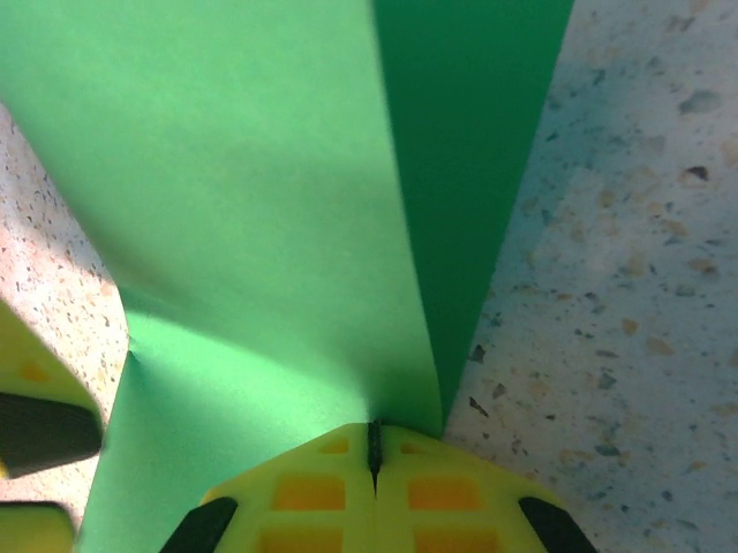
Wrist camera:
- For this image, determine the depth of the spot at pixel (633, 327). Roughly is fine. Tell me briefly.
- Looking through the camera, the spot at pixel (633, 327) is about 6 cm away.
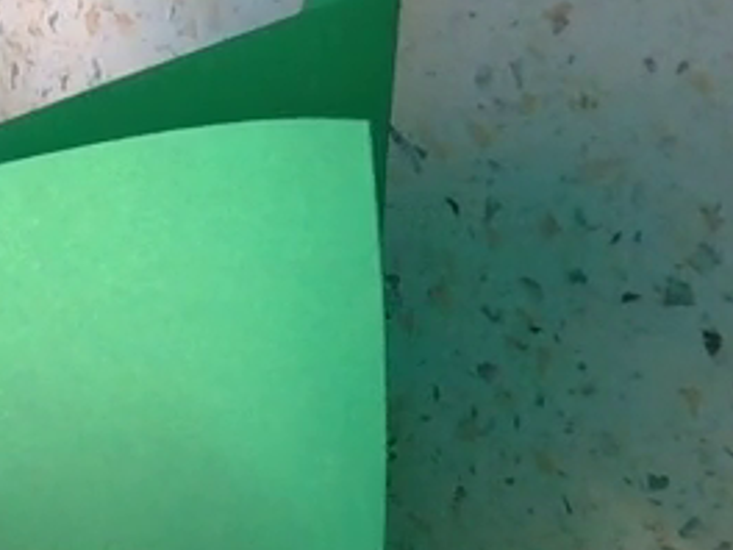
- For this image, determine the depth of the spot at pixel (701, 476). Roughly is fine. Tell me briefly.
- Looking through the camera, the spot at pixel (701, 476) is about 11 cm away.
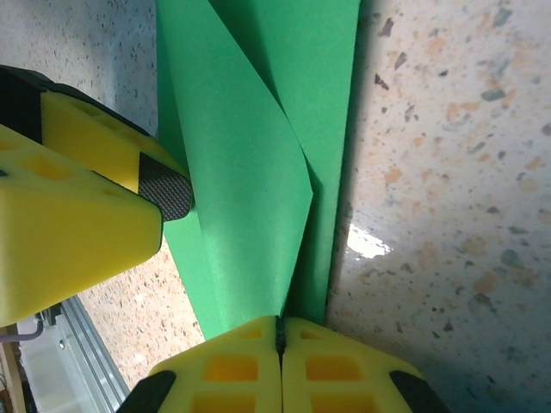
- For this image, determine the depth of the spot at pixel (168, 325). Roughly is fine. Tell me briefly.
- Looking through the camera, the spot at pixel (168, 325) is about 16 cm away.
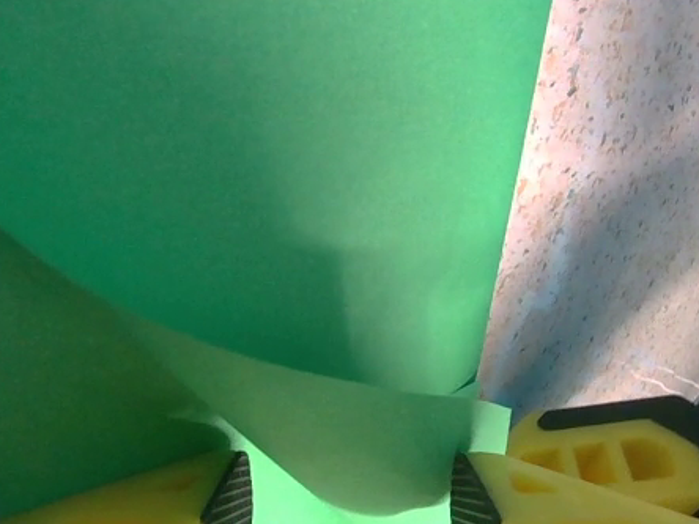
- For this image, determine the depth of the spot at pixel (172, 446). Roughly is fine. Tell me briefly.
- Looking through the camera, the spot at pixel (172, 446) is about 8 cm away.
